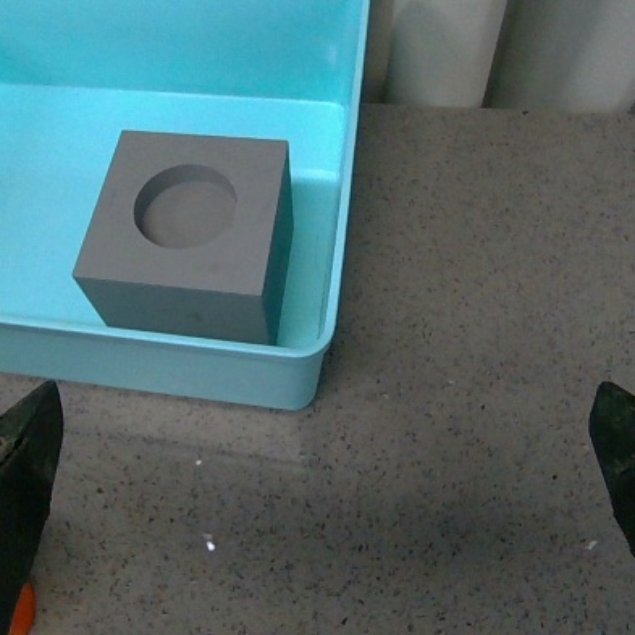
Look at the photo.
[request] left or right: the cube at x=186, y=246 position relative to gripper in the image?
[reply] left
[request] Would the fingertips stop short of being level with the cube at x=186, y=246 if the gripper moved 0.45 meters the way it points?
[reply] Nope
